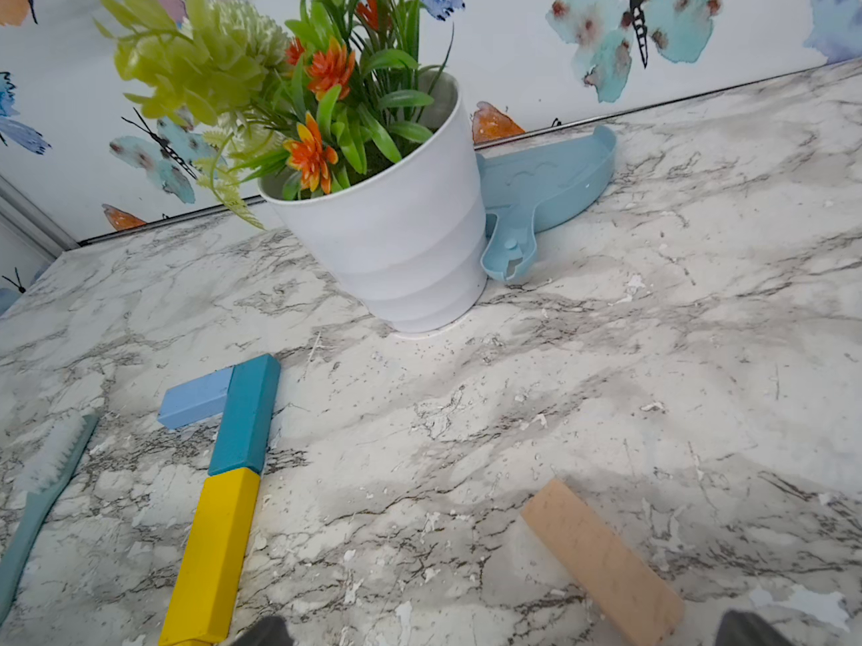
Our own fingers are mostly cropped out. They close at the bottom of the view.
forward distance from the fingertips along the approach axis to the yellow block located at (202,603) (centimeters): 9.9
the yellow block located at (202,603) side relative to gripper (left/right): left
range to the teal block located at (255,376) from gripper tips (centimeters): 29.6
